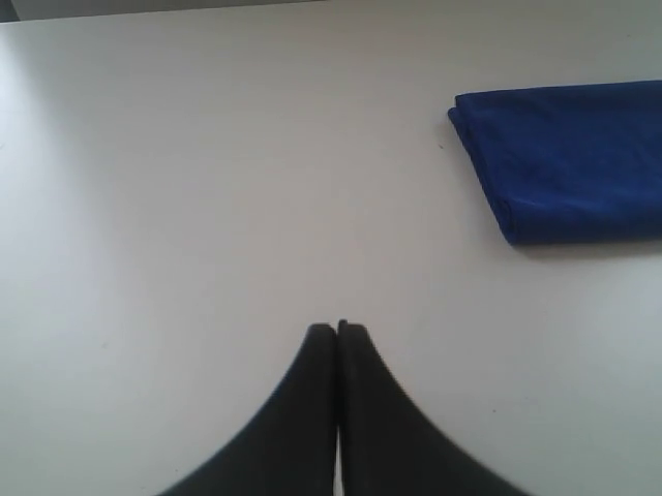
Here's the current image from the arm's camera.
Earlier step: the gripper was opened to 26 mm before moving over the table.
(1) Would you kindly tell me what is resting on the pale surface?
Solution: A folded blue cloth is resting on the pale surface.
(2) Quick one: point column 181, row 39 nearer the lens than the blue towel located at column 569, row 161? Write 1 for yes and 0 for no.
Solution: 0
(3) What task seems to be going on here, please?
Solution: Probably folding or handling a cloth
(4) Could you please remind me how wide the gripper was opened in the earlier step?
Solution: 26 mm
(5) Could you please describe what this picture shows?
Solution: A folded dark blue cloth lies on a plain, pale surface, with the dark tips of a gripper pointing in from the bottom edge.
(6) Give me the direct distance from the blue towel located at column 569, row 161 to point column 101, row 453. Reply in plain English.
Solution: The distance from the blue towel located at column 569, row 161 to point column 101, row 453 is 336 millimeters.
